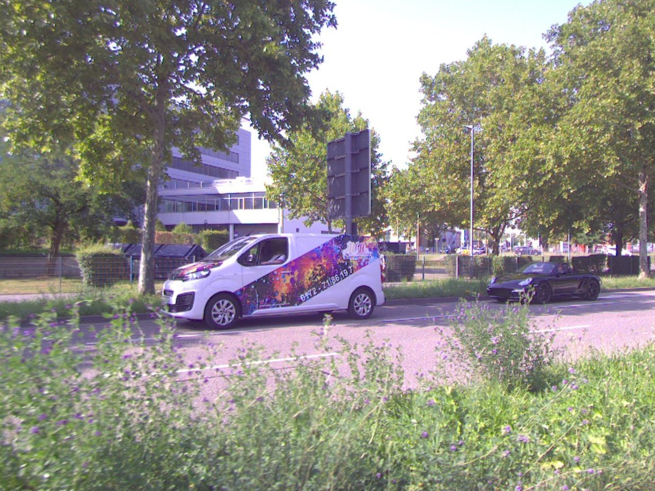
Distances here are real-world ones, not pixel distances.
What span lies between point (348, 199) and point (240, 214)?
2395 inches

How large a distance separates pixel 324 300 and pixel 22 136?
885 cm

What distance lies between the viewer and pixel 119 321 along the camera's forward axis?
10.9m

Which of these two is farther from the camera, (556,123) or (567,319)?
(556,123)

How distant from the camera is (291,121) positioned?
16.8m

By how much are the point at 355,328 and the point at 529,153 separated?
19.8 meters

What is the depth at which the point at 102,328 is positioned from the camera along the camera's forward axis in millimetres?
9788

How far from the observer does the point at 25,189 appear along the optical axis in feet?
79.6

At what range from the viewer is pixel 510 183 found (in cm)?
2599

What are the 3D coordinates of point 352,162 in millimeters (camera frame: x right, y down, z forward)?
(808, -2594, 16791)

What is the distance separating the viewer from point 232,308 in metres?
10.2

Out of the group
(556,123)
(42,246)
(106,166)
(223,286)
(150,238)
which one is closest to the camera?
(223,286)

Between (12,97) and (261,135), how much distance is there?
19.9 ft

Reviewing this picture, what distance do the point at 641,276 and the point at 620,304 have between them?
11.1 m

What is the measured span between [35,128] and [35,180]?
40.5ft

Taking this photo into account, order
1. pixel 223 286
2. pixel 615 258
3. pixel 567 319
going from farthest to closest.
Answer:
1. pixel 615 258
2. pixel 567 319
3. pixel 223 286

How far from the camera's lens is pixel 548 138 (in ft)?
79.9

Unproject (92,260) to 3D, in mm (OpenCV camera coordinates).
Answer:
(-9218, 541, 20443)

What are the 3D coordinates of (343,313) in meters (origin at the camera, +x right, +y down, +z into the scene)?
(0.38, 1.55, 12.36)

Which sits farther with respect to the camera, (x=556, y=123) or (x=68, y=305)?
(x=556, y=123)

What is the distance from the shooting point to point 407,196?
112 feet

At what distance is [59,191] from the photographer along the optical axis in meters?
23.9

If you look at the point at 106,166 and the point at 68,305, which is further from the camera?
the point at 106,166
